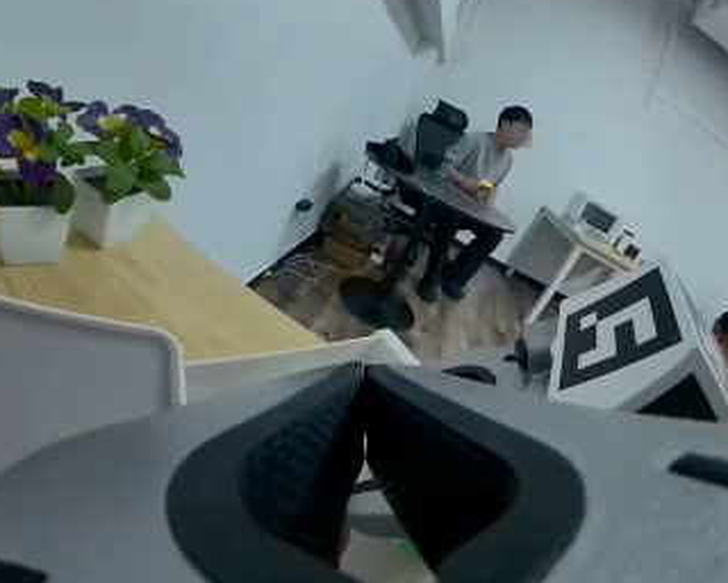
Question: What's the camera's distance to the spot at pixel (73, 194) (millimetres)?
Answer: Approximately 223 millimetres.

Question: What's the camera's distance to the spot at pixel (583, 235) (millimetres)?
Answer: Approximately 2080 millimetres.

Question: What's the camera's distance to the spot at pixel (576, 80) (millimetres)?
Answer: Approximately 2189 millimetres.

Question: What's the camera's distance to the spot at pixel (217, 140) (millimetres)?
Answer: Approximately 653 millimetres.

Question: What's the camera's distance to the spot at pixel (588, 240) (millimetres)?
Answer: Approximately 2046 millimetres.

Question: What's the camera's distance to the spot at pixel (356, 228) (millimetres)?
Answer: Approximately 1898 millimetres.

